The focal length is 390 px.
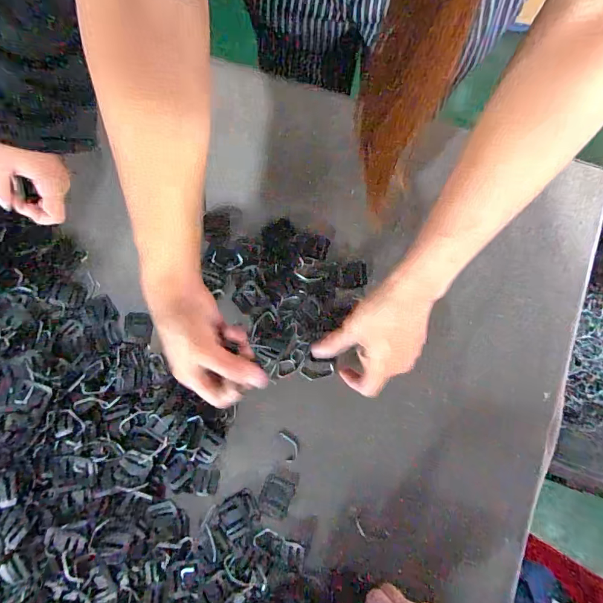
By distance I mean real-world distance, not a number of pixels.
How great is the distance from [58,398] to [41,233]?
0.191 metres

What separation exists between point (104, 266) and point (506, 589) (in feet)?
1.766

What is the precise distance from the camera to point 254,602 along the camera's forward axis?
14.55 inches

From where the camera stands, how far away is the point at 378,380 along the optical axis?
36.4 centimetres

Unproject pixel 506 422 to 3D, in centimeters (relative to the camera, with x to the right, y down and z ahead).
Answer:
(21.6, 12.8, 41.0)

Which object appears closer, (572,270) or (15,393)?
(15,393)

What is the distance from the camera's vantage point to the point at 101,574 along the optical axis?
370mm

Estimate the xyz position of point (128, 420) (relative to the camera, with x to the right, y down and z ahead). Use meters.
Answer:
(-0.177, 0.122, 0.398)

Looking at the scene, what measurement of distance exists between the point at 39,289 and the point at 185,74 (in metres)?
0.301

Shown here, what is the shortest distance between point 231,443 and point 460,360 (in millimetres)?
262

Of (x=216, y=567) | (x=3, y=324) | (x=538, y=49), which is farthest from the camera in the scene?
(x=3, y=324)

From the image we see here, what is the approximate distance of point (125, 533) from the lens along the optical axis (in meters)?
0.382

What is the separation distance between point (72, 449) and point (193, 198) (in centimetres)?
27.7

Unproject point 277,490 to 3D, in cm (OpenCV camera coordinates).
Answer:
(-2.5, 19.4, 40.0)

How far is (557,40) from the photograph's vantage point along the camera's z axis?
234 millimetres

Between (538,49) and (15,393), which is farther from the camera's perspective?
(15,393)

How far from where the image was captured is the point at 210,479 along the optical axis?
1.314ft

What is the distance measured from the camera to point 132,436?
0.394 meters

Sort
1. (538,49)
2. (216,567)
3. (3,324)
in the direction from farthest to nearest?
(3,324) > (216,567) > (538,49)

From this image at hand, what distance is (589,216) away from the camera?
451 millimetres

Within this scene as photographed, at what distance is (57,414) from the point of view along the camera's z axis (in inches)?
15.29

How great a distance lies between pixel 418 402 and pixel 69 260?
42.0 cm
